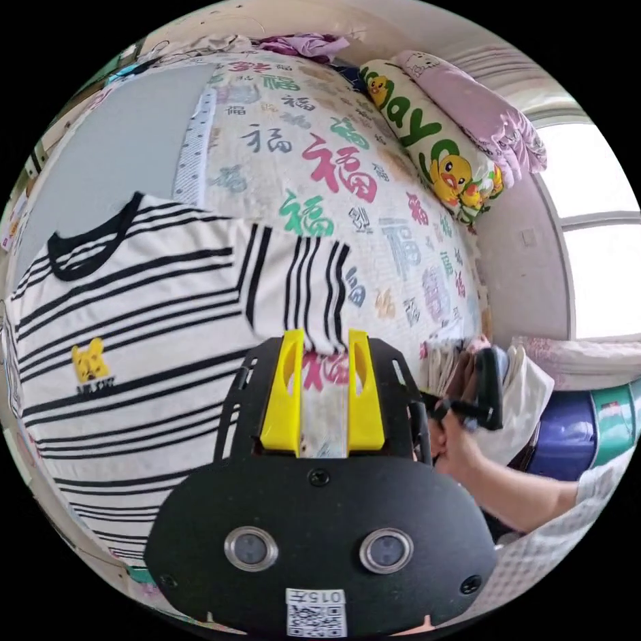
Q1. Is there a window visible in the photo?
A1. Yes, on the right.

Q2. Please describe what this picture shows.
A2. A fisheye view shows a black gripper with yellow jaws above a bed, where a black-and-white striped T-shirt lies spread out on a sheet printed with colourful Chinese characters, with a person's arm at the right.

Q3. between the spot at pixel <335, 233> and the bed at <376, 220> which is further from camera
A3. bed at <376, 220>

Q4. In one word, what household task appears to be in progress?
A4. Folding

